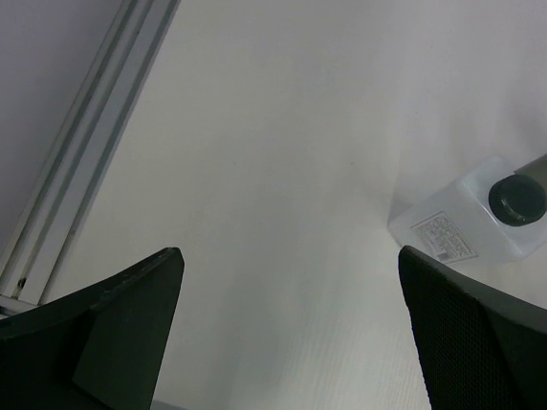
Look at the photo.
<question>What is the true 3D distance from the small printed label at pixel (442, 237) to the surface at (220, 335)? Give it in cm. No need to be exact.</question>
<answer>About 24 centimetres, straight-line.</answer>
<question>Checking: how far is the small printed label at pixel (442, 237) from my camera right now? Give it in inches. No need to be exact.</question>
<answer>13 inches.</answer>
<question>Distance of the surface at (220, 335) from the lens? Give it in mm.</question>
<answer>384 millimetres from the camera.</answer>
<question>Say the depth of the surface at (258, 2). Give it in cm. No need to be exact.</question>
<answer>Roughly 50 centimetres.</answer>
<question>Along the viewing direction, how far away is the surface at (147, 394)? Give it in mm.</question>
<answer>116 millimetres or so.</answer>
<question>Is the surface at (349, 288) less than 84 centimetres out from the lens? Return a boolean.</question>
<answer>true</answer>
